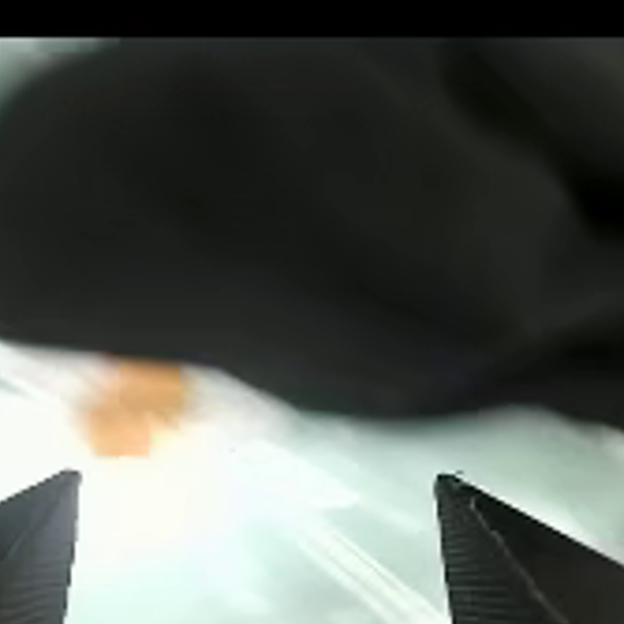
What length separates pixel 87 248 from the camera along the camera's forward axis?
0.245 metres

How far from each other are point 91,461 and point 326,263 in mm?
98

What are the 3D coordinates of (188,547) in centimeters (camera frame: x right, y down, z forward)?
(-4.2, 8.1, 30.3)

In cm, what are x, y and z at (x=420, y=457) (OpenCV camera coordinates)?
(4.4, 5.9, 36.3)

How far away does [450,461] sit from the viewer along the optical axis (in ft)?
1.234

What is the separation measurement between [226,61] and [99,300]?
0.247 feet

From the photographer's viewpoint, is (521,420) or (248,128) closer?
(248,128)

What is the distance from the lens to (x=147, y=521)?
0.287 m

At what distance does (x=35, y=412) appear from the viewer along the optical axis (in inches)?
9.82

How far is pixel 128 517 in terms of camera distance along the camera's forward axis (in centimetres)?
28.2

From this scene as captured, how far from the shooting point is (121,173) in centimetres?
24.4

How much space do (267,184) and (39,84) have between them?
7.5cm

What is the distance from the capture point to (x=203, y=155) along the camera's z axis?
257mm

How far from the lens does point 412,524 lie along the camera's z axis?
0.377 m

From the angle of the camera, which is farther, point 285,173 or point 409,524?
point 409,524

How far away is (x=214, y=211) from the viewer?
0.265m

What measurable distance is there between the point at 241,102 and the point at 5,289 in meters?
0.084

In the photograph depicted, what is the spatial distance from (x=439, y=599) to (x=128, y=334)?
222mm

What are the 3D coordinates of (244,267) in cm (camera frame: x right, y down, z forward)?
(-2.1, -1.4, 27.7)

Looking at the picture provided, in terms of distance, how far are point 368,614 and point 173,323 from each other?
181 millimetres

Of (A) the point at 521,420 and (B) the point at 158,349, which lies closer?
(B) the point at 158,349
